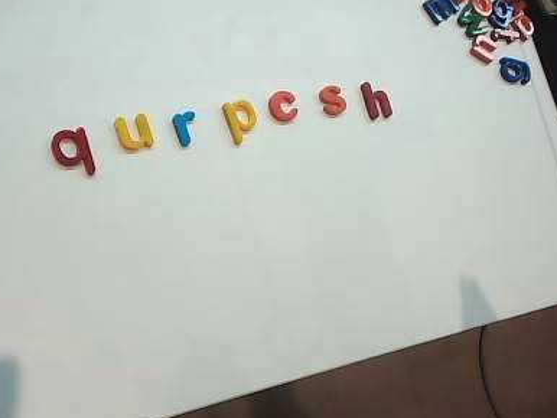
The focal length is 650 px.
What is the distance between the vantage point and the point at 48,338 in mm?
403

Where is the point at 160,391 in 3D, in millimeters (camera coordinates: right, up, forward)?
(-75, -116, 421)

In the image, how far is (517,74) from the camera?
615 mm

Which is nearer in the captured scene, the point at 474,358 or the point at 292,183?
the point at 292,183

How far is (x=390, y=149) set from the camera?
21.21 inches

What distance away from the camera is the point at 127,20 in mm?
474

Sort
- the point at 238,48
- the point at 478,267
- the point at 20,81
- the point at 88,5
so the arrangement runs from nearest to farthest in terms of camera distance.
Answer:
the point at 20,81
the point at 88,5
the point at 238,48
the point at 478,267

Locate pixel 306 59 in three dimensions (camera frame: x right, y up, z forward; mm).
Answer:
(23, 121, 528)

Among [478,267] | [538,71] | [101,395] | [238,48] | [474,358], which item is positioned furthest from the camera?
[474,358]

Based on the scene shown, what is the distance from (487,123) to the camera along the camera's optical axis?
1.933 feet

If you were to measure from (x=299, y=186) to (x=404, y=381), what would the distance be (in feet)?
3.153

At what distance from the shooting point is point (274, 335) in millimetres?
460

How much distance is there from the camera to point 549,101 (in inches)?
24.69

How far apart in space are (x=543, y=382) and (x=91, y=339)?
1.330 m

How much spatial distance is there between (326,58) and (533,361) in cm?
119.4

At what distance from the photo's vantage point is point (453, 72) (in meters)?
0.588

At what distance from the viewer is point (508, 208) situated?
0.573m

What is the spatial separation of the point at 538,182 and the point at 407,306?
19.1 cm

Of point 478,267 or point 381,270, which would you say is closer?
point 381,270

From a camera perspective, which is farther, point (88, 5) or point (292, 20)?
point (292, 20)

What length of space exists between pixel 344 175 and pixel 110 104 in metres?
0.184

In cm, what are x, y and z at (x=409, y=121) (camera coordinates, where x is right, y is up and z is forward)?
(11.1, 7.4, 55.3)

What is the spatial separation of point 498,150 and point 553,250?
0.101 m
